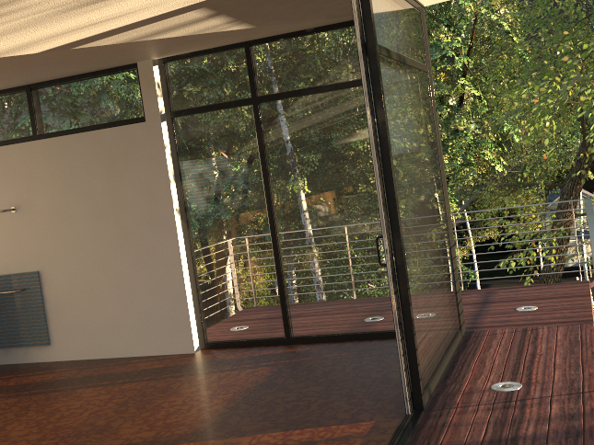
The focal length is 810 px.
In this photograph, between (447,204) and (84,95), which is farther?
(84,95)

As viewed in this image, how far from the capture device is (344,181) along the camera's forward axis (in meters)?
6.38

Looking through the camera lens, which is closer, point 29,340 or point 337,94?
point 337,94

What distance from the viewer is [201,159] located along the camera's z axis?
6753mm

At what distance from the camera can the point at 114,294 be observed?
23.1 ft

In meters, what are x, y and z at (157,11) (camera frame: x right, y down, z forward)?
(-0.74, -1.11, 4.27)

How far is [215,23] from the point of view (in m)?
4.87

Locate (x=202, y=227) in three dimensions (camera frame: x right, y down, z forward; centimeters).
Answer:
(-80, 4, 682)

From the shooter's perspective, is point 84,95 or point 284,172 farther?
point 84,95

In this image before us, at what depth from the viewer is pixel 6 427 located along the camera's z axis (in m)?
5.34

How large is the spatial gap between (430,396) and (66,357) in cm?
382

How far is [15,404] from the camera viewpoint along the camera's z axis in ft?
19.5

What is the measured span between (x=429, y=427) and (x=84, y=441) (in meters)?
2.03

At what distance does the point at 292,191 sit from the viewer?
21.4 feet

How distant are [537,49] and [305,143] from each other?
17.8 ft

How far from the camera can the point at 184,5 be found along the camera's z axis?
14.2 feet

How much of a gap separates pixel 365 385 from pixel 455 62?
63.9ft

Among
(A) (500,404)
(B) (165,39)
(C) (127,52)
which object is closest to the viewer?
(A) (500,404)

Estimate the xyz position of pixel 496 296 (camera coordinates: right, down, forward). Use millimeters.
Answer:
(1828, 678, 7477)

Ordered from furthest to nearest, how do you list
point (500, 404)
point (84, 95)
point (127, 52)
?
1. point (84, 95)
2. point (127, 52)
3. point (500, 404)

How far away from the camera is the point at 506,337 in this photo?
5.88 m

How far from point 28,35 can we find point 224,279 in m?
3.19

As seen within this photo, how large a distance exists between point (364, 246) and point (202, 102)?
1.79 meters
